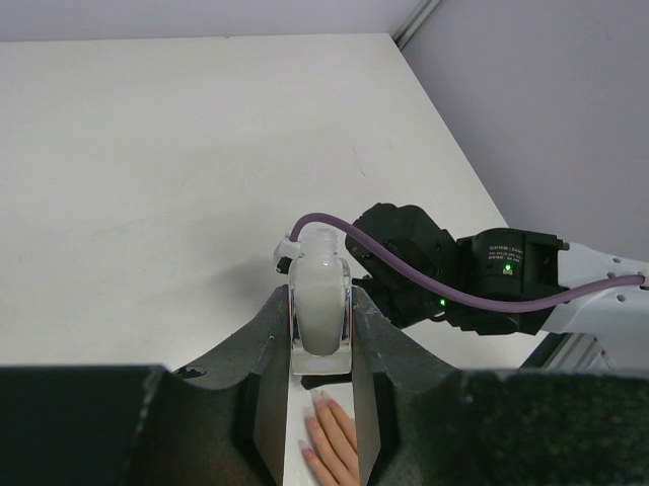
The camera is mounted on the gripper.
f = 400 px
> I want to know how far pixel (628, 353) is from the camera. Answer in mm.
776 mm.
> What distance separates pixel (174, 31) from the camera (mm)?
558 mm.
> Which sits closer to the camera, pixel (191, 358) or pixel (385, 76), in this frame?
Pixel (191, 358).
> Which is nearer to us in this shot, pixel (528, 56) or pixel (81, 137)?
Pixel (81, 137).
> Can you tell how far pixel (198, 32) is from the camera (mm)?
581 mm.
